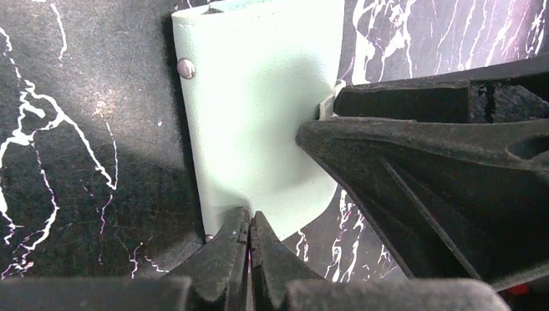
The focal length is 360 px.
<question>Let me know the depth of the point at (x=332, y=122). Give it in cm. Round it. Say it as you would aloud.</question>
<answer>Thirteen centimetres</answer>
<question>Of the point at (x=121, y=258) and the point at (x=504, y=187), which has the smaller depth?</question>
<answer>The point at (x=504, y=187)</answer>
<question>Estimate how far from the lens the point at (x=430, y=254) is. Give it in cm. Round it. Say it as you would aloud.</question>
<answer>Thirteen centimetres</answer>
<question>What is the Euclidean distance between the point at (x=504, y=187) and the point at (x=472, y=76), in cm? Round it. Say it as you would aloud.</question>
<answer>Four centimetres</answer>
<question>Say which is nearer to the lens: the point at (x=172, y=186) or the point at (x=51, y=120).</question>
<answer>The point at (x=51, y=120)</answer>
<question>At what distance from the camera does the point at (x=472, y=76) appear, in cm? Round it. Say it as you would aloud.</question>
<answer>Thirteen centimetres</answer>
